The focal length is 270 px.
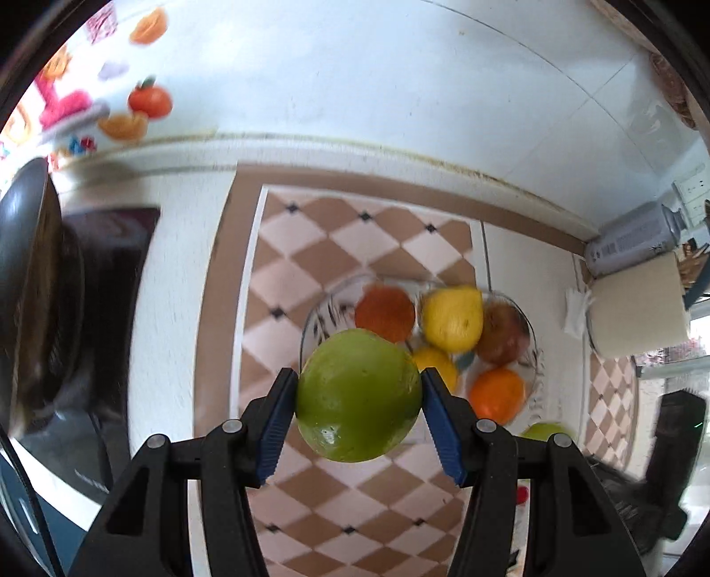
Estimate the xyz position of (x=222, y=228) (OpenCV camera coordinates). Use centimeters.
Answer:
(-15.0, -8.1, 26.9)

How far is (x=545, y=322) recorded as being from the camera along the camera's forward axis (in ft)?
1.08

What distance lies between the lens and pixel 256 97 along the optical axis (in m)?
0.20

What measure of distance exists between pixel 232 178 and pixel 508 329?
352 millimetres

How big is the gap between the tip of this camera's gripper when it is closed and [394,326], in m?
0.10

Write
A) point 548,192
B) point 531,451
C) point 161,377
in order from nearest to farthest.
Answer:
point 531,451 < point 161,377 < point 548,192

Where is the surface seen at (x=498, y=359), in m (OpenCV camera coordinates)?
(0.143, 0.059, 0.246)

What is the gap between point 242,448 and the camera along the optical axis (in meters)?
0.07

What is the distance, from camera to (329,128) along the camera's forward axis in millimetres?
253

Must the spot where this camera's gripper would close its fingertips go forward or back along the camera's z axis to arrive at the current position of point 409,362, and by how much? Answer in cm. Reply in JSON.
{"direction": "back", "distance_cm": 1.8}

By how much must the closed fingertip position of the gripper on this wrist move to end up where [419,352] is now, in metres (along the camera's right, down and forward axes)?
(0.056, 0.011, 0.107)

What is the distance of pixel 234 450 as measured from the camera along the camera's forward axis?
0.06 meters

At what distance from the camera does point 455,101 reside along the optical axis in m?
0.20

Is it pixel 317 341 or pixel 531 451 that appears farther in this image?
pixel 317 341

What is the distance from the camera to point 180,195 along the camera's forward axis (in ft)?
0.88

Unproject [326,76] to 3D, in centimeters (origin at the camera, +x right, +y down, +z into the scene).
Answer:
(-2.8, -20.4, 18.4)

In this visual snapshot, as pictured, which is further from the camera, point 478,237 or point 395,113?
point 478,237

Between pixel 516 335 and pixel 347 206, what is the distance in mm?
232

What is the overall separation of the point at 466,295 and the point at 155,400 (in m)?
0.33

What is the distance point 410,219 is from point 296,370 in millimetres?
216

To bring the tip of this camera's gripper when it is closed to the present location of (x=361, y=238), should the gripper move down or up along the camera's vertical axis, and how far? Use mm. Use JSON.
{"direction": "up", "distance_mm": 105}

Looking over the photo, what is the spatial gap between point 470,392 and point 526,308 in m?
0.16

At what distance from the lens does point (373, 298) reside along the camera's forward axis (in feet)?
0.76

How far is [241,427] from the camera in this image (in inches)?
2.80

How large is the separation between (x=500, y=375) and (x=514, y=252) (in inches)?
7.69

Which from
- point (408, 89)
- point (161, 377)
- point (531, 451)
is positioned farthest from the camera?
point (161, 377)

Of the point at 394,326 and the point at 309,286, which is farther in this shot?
the point at 309,286
